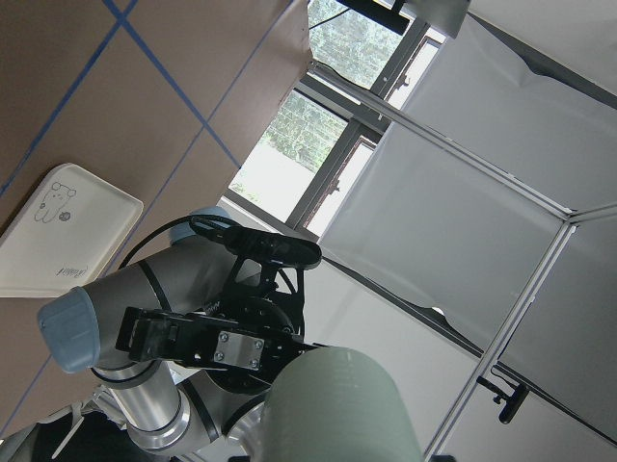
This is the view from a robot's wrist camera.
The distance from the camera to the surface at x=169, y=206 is 103.6 cm.
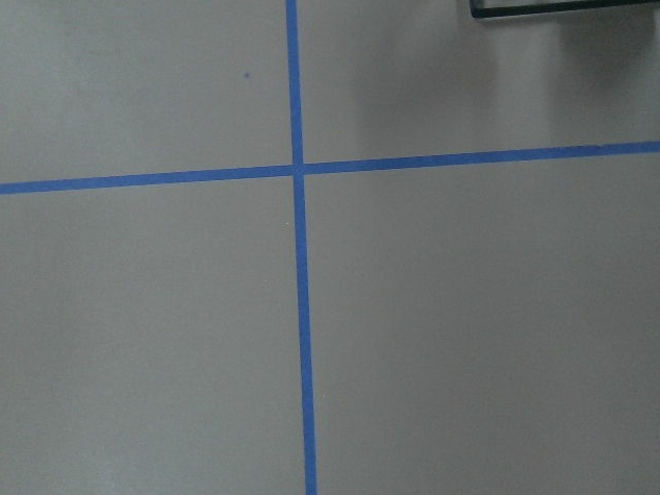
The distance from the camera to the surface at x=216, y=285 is 43.8 cm.
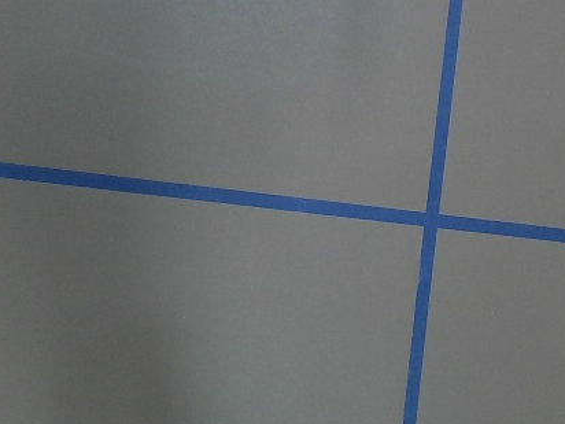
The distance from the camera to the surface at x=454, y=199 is 44.9 cm.
